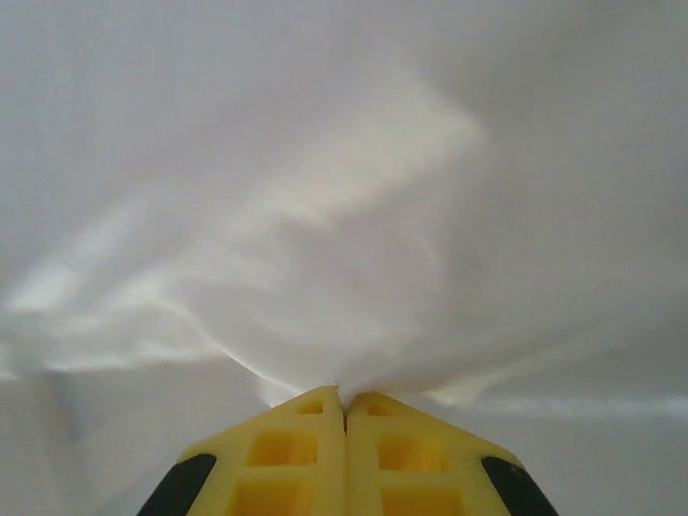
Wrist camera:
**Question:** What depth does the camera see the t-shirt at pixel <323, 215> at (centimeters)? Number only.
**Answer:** 15.8

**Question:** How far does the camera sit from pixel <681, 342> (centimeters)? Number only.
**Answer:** 10.8

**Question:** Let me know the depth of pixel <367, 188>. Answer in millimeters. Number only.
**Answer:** 146

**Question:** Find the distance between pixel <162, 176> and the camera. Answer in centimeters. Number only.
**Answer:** 20.4

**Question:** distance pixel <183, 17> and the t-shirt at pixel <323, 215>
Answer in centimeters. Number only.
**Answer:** 10.3

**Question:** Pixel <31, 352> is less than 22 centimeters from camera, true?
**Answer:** No.

